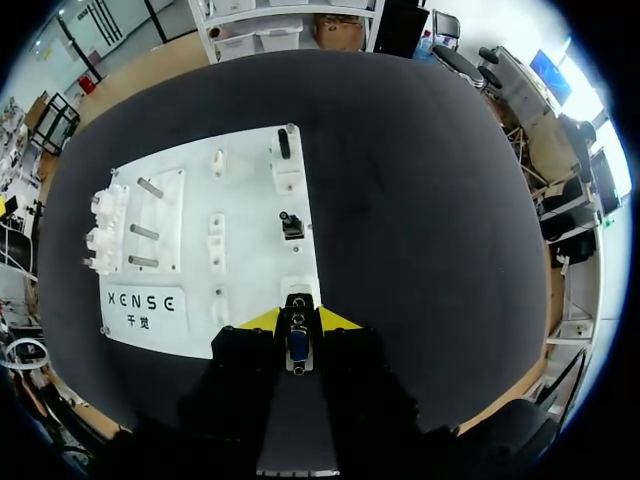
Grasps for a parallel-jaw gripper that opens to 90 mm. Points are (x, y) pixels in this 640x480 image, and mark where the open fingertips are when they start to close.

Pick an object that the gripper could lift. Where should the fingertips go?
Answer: [[271, 232], [315, 230]]

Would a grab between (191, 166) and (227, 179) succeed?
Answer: No

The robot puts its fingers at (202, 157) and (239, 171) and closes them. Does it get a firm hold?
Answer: Yes

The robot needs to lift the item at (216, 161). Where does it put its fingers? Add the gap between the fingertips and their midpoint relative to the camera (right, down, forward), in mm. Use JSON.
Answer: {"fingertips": [[207, 162], [232, 167]], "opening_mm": 35, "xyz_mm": [-99, -77, 214]}

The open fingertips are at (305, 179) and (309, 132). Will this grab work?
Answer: No

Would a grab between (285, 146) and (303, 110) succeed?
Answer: No

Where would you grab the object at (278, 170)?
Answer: [[266, 140], [310, 164]]

